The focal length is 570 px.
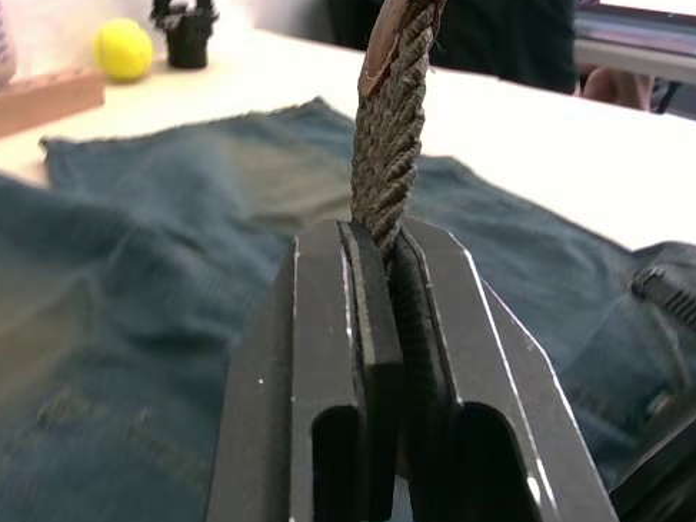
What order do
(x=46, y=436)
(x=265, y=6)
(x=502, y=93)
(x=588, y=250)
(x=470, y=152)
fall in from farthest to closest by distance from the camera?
(x=265, y=6) → (x=502, y=93) → (x=470, y=152) → (x=588, y=250) → (x=46, y=436)

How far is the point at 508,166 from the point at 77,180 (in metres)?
0.360

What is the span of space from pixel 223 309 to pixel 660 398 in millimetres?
203

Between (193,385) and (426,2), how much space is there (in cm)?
20.4

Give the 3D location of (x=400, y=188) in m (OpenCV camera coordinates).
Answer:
(0.008, -0.011, 0.082)

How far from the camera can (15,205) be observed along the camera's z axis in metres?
0.337

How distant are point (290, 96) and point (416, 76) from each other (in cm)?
57.0

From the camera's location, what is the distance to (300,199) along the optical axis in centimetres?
40.5

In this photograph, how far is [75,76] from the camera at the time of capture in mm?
524

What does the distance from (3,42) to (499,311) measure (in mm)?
549

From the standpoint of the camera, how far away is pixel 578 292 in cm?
34.1

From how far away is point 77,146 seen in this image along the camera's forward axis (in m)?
0.439

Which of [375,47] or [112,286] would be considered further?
[112,286]

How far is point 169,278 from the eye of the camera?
0.937 feet

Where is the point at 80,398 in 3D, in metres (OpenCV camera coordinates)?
(-0.115, 0.059, 0.238)

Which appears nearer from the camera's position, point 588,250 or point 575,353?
point 575,353

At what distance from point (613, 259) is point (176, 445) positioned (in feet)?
0.968

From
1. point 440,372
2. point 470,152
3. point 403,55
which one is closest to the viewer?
point 440,372

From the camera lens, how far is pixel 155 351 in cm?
26.0

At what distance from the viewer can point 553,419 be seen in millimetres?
60

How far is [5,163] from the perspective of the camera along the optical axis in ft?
1.403

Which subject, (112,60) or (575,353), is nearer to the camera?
(575,353)

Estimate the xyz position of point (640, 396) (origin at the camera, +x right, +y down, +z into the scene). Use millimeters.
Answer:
(130, 60, 254)
